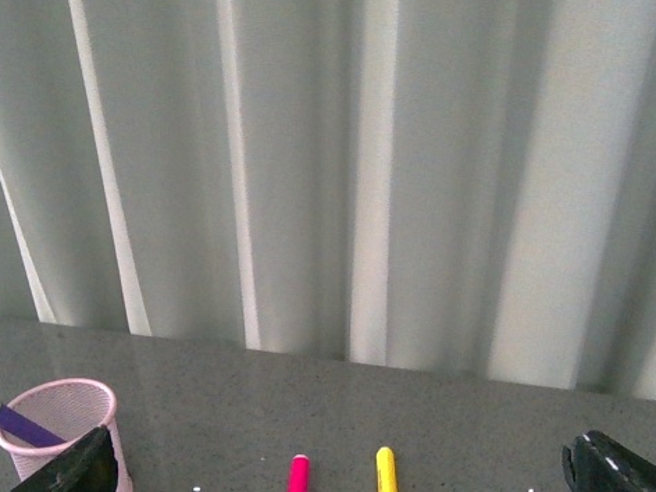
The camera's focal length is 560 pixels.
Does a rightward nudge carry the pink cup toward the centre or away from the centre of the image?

toward the centre

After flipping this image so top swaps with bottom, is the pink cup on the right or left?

left

